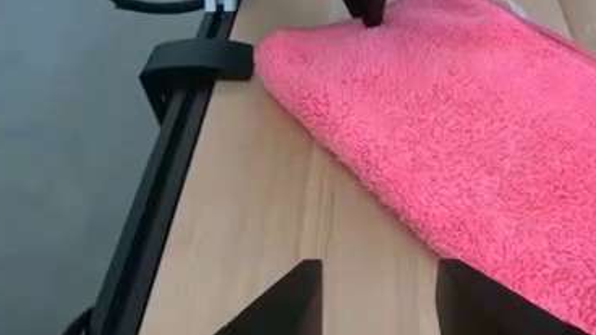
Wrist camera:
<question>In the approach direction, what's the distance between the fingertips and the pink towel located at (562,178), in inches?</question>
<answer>4.8</answer>
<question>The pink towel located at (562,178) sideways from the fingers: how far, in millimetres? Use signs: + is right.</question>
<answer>89</answer>
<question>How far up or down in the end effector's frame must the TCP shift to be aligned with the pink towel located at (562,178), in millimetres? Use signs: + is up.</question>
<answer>-22</answer>
